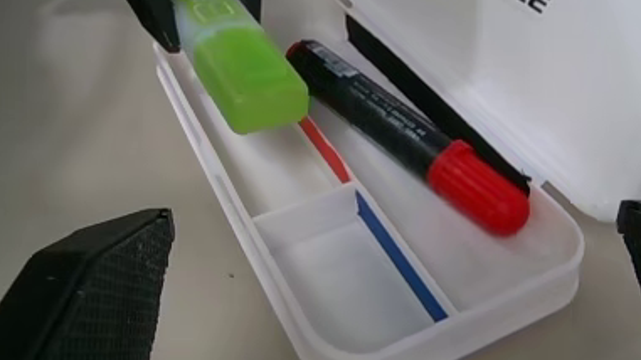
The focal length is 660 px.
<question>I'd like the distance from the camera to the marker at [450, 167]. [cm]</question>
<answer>about 20.8 cm</answer>
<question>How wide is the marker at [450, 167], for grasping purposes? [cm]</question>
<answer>about 1.7 cm</answer>
